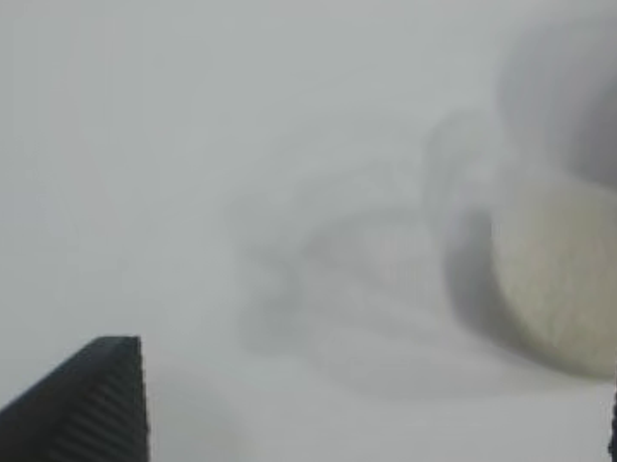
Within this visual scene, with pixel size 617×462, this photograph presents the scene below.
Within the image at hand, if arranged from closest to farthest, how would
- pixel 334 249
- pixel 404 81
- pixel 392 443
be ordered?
pixel 392 443 → pixel 334 249 → pixel 404 81

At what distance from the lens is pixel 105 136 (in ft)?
1.06

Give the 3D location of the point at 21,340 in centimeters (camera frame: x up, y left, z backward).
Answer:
(-3.1, 8.2, -26.8)

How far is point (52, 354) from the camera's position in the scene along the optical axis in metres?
0.26

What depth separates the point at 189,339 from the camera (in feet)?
0.86

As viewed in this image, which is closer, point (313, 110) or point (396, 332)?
point (396, 332)

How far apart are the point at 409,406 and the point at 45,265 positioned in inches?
4.81

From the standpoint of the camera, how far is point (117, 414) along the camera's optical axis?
0.376 ft

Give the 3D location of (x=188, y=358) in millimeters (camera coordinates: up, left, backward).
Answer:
(-36, 34, -260)

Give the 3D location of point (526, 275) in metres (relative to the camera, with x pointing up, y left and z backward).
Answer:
(-0.013, -0.063, -0.251)

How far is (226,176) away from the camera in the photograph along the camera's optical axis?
0.31m

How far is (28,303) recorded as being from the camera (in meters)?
0.28

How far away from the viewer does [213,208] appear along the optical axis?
297 mm

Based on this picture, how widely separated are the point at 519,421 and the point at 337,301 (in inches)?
2.58

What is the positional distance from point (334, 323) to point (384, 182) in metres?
0.06

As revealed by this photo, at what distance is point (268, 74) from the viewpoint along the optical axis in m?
0.34

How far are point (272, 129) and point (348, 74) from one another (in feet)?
0.14

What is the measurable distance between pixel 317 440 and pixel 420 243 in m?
0.08

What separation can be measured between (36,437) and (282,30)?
28.6 centimetres

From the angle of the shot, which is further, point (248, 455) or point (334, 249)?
point (334, 249)

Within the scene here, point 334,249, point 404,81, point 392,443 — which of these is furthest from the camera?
point 404,81

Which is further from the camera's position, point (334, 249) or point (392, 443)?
point (334, 249)

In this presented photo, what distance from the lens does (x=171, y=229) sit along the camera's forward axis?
0.29 metres
